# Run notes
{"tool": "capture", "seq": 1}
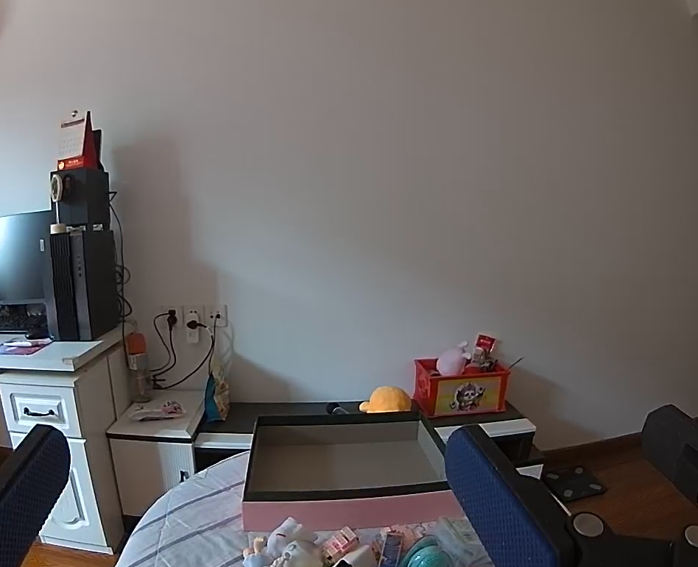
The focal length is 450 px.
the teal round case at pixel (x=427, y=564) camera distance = 0.38 meters.
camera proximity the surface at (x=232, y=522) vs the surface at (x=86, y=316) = The surface at (x=232, y=522).
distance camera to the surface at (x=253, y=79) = 1.62 meters.
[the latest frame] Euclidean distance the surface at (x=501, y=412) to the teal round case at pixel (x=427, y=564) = 1.35 meters.
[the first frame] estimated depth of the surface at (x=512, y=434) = 1.45 meters.
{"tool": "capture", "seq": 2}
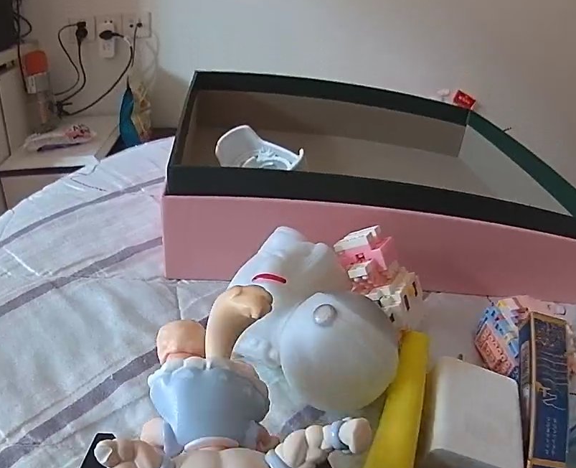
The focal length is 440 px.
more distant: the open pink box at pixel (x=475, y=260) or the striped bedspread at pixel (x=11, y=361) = The open pink box.
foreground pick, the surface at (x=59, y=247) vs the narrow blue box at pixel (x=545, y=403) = The narrow blue box at pixel (x=545, y=403).
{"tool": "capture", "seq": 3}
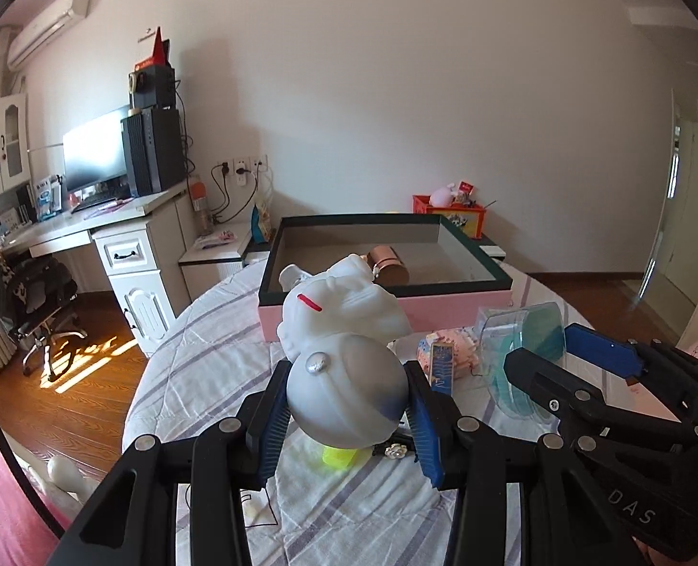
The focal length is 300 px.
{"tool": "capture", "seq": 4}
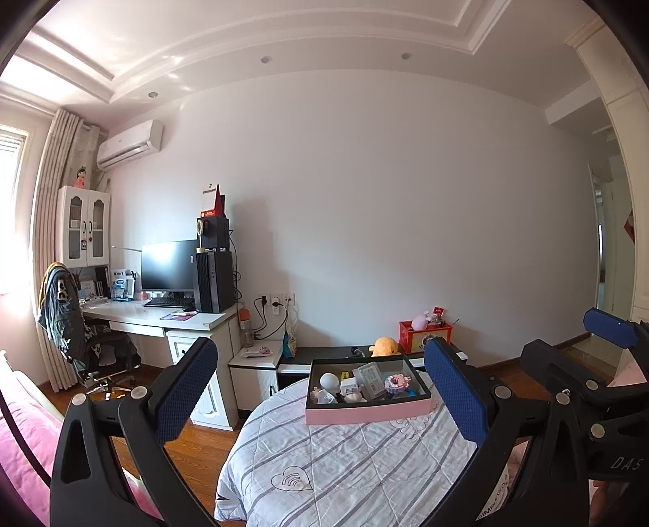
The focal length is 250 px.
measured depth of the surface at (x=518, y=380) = 1.38 meters.
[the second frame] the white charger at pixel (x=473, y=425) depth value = 0.14 meters.
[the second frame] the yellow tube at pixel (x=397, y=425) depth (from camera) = 0.13 meters.
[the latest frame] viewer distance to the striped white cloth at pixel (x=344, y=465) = 0.34 meters.
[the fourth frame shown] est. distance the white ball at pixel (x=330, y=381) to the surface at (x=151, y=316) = 1.32 meters.
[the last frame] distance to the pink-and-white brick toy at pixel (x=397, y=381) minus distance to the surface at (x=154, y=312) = -0.86 meters.
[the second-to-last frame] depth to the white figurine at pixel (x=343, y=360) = 0.09 meters.
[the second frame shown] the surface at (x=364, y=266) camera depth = 0.17 meters.
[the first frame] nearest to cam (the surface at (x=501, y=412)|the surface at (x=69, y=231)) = The surface at (x=69, y=231).
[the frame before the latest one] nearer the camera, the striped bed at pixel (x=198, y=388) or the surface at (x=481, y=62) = The striped bed at pixel (x=198, y=388).
